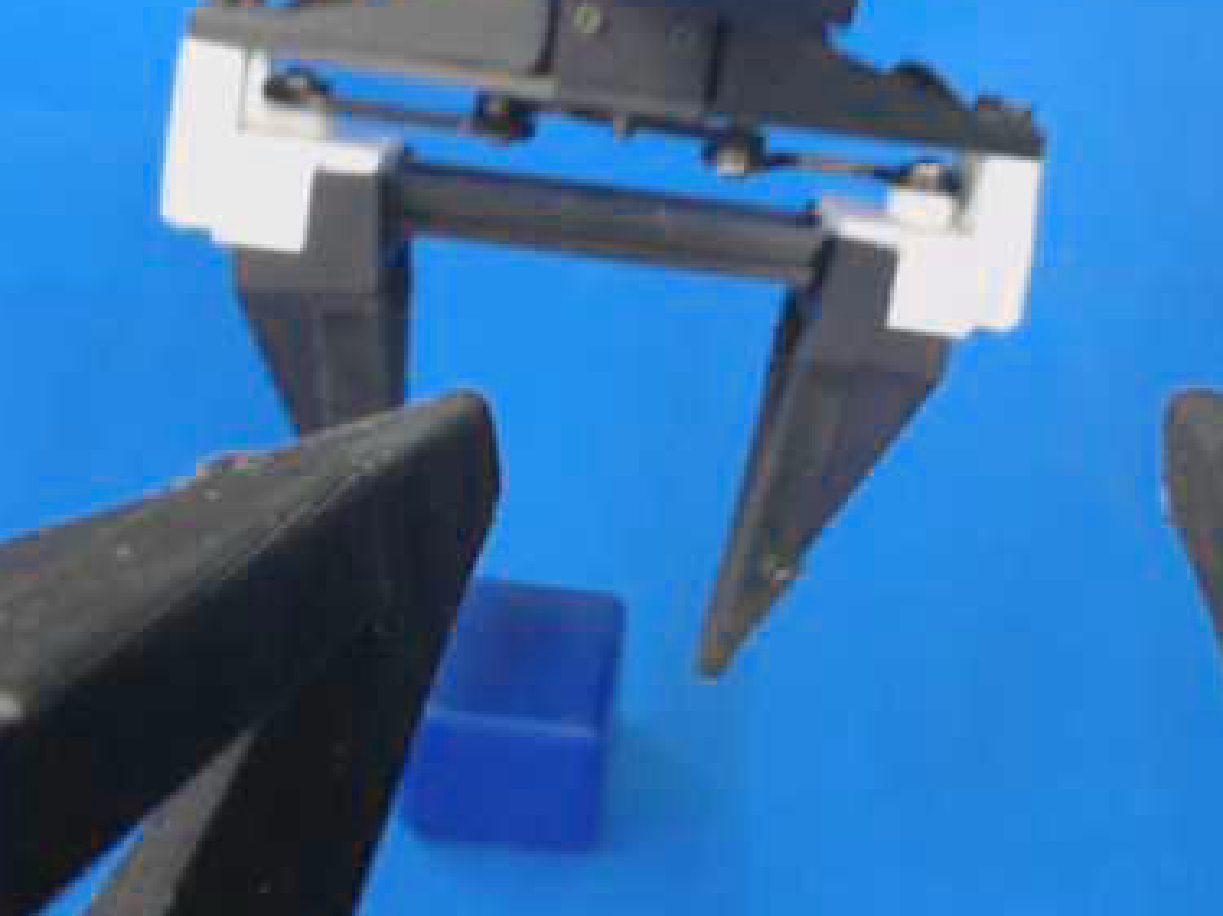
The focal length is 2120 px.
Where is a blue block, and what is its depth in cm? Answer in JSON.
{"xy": [507, 761], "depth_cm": 41.5}
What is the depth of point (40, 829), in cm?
9.2
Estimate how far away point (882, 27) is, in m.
0.667
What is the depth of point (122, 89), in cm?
59.2
